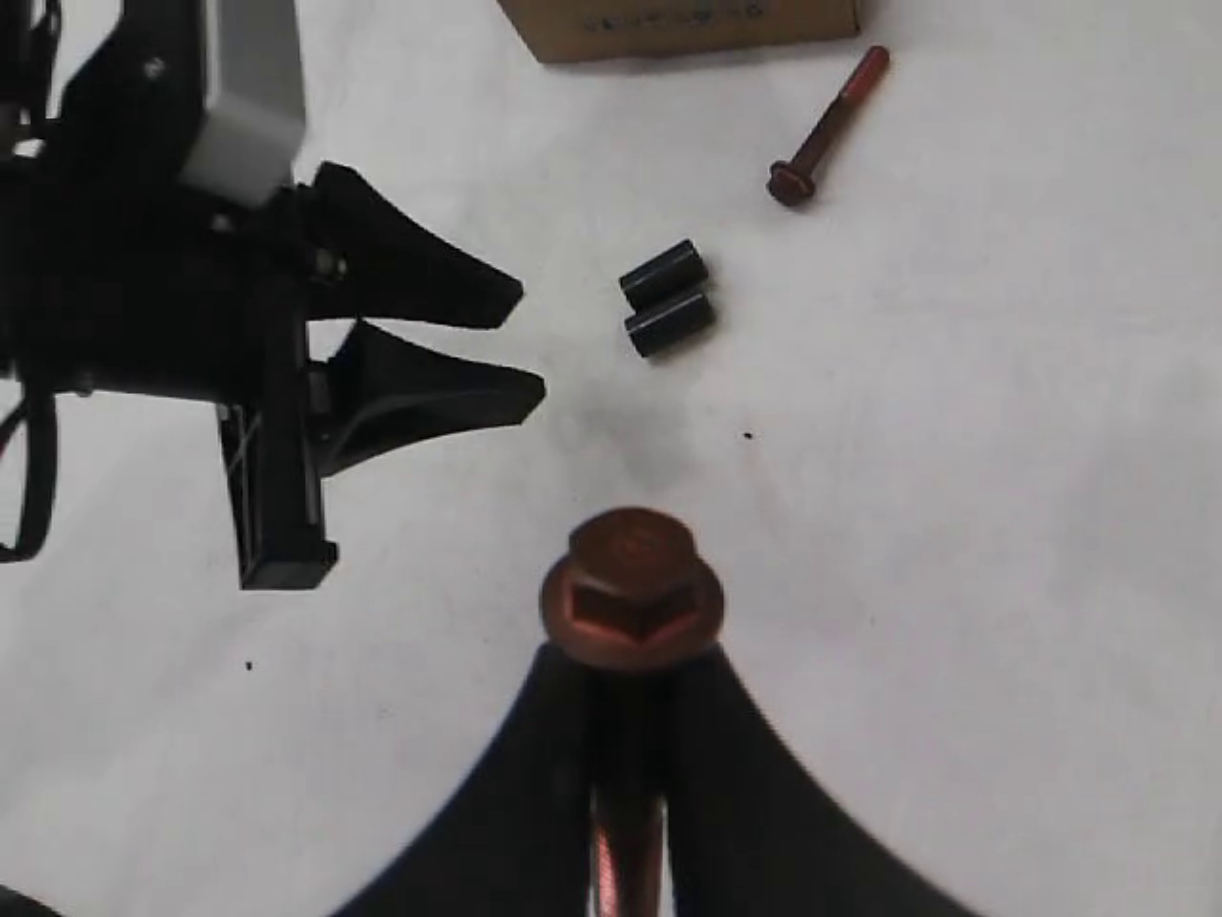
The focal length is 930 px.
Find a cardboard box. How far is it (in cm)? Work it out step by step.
Pixel: (562, 29)
Edges: (518, 31), (856, 31)
Span in pixels = 856 - 518 = 338 px
Actual span ≈ 14.9 cm
Distance from the camera = focal length × actual span / span in pixels = 930 × 14.9 / 338 = 41.0 cm
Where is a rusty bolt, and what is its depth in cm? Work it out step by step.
Pixel: (634, 602)
Edges: (543, 590), (720, 590)
Span in pixels = 720 - 543 = 177 px
Actual span ≈ 1.8 cm
Distance from the camera = focal length × actual span / span in pixels = 930 × 1.8 / 177 = 9.5 cm
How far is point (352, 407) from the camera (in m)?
0.264
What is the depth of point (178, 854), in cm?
39.4
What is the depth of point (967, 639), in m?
0.322
